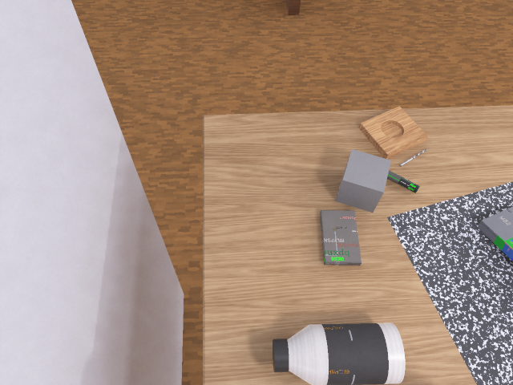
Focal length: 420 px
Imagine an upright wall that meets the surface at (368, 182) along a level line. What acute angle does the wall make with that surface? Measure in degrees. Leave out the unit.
89

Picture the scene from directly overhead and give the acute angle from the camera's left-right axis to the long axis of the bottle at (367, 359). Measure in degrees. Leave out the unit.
2

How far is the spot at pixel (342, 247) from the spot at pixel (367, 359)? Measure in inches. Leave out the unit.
5.3

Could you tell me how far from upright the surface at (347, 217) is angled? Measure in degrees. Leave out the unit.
90

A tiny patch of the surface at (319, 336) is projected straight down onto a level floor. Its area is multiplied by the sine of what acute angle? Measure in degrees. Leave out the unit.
65

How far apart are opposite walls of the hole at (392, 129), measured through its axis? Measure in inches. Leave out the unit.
1.2

